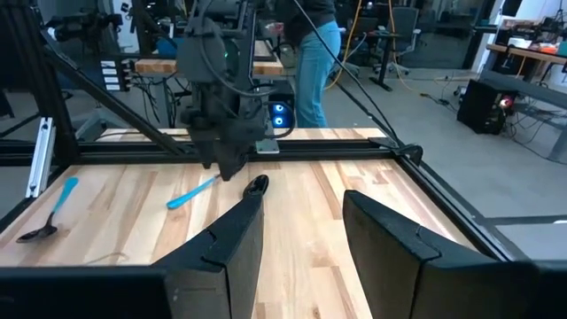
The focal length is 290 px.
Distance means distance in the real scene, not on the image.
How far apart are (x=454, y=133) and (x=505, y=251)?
3.21m

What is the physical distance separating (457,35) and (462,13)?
327 millimetres

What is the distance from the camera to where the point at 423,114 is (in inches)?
146.00

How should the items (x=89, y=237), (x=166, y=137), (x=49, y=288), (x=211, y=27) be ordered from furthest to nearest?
(x=166, y=137) → (x=89, y=237) → (x=211, y=27) → (x=49, y=288)

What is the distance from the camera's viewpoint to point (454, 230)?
48.5 cm

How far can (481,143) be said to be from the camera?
9.855 ft

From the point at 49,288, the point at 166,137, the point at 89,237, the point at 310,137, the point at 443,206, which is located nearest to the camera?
the point at 49,288

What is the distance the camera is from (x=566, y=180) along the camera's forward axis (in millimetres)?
2404

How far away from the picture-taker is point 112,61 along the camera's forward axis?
5.157 ft

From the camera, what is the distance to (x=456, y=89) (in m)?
4.40

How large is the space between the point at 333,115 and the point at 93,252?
10.535 feet

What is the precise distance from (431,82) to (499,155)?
8.650 feet

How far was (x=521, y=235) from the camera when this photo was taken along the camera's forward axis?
1.78m

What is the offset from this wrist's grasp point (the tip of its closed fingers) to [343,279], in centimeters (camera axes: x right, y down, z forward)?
(7.2, 14.7, 28.1)

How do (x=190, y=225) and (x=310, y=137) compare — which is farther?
(x=310, y=137)

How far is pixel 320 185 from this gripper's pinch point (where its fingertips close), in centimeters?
48.1

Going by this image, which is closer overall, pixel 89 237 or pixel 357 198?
pixel 357 198

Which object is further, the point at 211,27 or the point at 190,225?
the point at 190,225

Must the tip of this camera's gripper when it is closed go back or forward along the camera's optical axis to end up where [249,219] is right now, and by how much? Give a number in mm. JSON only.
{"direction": "back", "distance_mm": 27}

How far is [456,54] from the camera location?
5.03 metres

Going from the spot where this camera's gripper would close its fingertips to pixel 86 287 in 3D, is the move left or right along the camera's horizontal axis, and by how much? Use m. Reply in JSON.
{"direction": "left", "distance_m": 0.035}

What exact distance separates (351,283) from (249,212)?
0.35 m

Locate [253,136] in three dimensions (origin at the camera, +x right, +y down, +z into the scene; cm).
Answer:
(-3.9, -3.0, 39.5)

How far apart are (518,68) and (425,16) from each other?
2015 mm

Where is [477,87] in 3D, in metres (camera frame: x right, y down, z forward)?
(2.252, -0.813, 3.303)

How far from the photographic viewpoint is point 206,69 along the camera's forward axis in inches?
13.43

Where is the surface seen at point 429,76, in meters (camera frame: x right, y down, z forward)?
(2.649, -1.459, 5.168)
